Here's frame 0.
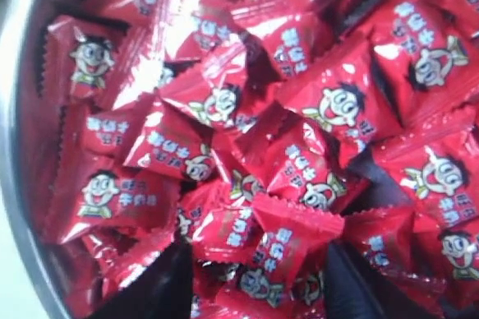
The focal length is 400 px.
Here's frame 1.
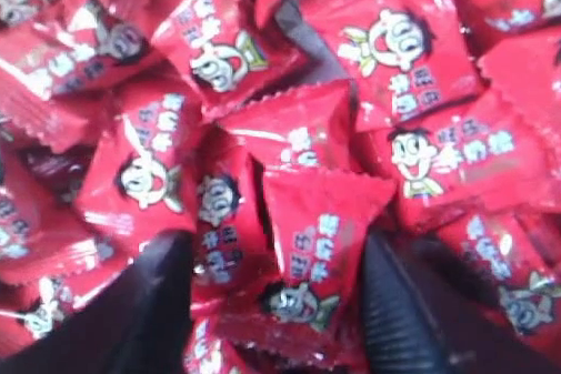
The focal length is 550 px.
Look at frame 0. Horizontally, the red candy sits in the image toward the right.
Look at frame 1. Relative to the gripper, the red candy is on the left.
